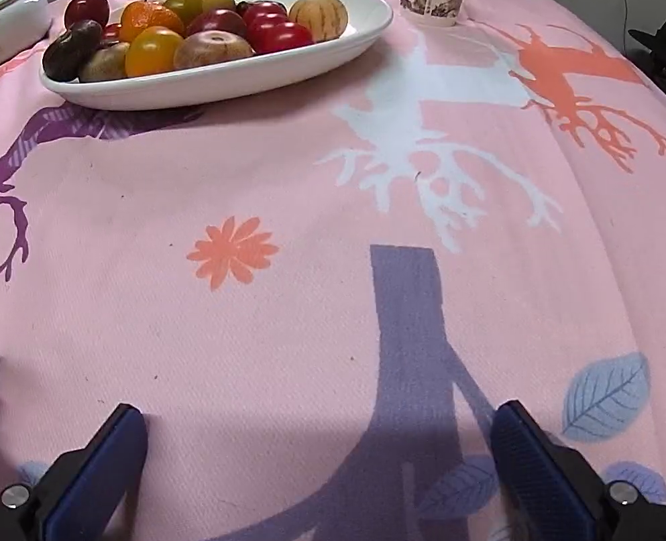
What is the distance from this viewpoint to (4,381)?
4.31 inches

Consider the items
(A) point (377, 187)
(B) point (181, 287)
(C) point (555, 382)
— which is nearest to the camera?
(C) point (555, 382)

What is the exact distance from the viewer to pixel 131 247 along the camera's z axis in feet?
0.487

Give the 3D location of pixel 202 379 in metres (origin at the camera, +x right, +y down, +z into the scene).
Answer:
(-0.039, 0.032, 0.117)

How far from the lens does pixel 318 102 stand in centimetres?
21.4

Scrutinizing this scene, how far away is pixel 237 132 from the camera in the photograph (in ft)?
0.644

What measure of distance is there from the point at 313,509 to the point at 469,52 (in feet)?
0.989

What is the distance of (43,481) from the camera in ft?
0.203

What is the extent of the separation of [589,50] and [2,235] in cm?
44.6

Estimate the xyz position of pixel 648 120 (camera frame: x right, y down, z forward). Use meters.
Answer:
(0.219, -0.107, 0.210)

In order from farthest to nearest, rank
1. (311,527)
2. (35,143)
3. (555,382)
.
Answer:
1. (35,143)
2. (555,382)
3. (311,527)

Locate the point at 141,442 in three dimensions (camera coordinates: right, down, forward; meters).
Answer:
(-0.054, 0.048, 0.099)

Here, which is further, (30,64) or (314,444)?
(30,64)

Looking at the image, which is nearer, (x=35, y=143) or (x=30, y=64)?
(x=35, y=143)

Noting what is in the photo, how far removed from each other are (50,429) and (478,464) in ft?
0.430

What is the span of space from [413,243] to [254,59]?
4.43 inches

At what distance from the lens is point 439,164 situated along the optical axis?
177 mm

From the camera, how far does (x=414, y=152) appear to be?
183 millimetres

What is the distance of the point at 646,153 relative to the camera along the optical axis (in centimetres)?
18.9

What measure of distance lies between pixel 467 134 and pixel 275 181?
0.327 feet

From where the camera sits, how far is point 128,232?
0.153m

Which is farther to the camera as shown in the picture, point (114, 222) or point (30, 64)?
point (30, 64)

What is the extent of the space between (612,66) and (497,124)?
0.614 feet
